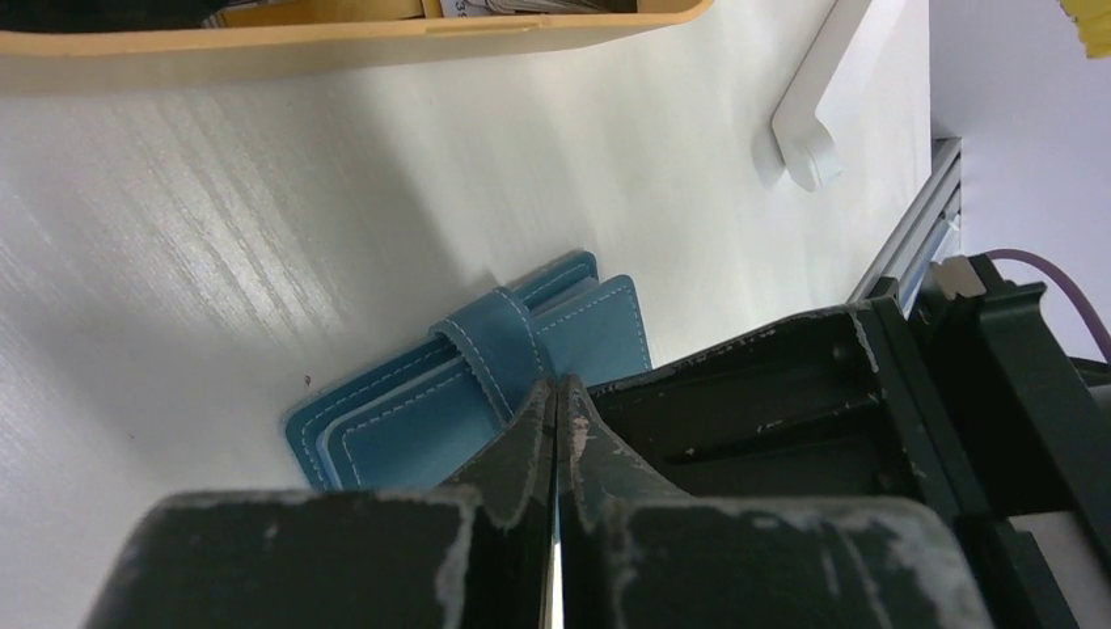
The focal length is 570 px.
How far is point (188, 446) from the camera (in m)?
0.112
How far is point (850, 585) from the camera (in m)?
0.030
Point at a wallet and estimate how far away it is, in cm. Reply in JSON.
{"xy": [387, 433], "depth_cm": 13.1}
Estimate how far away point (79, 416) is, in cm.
9.9
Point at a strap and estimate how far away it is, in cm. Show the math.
Position in the image: (488, 328)
Endpoints: (473, 372), (533, 324)
Span in the image = √((533 - 473)² + (372 - 324)²) = 77 px
Real span ≈ 2.0 cm
Depth = focal length × real span / span in the image = 570 × 2.0 / 77 = 14.8 cm
